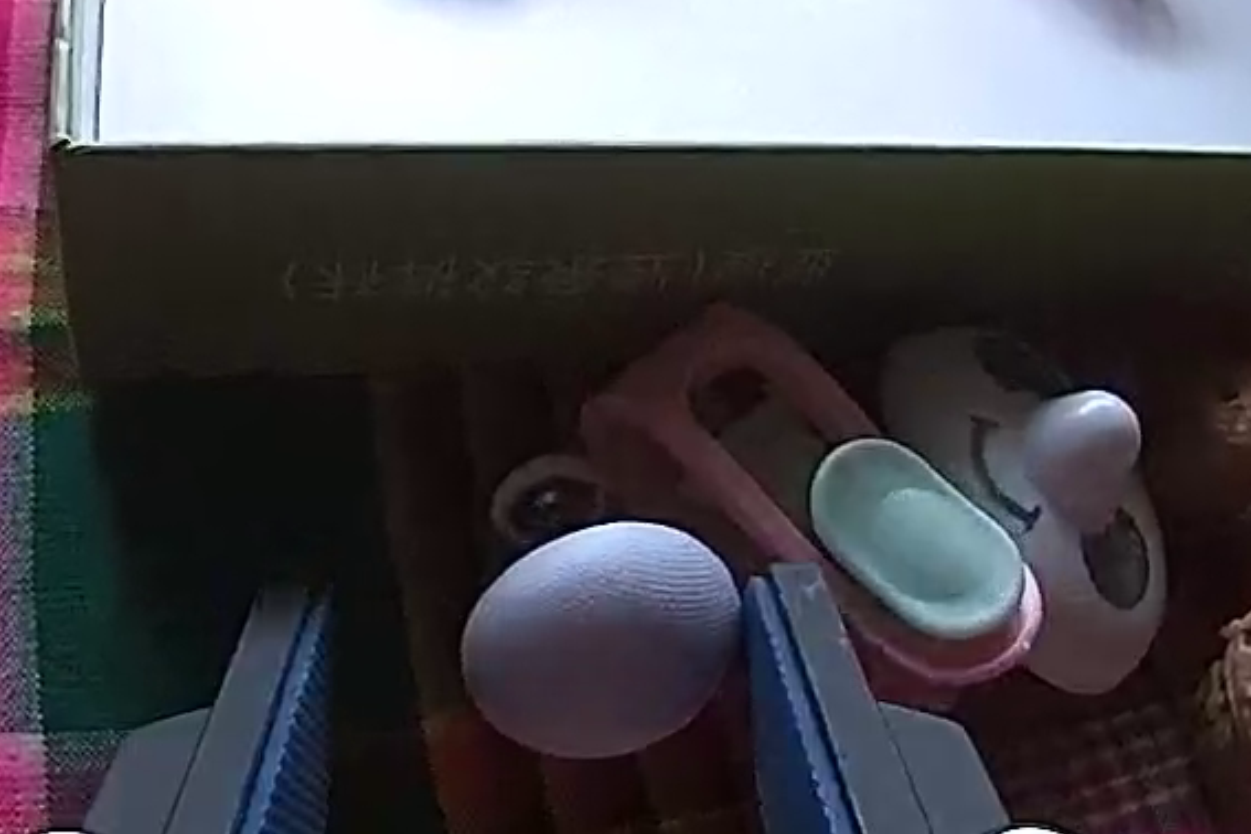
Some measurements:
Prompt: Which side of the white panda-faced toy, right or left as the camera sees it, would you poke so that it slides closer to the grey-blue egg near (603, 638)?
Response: Right

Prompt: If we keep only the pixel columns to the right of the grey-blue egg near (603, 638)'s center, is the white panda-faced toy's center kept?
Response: Yes

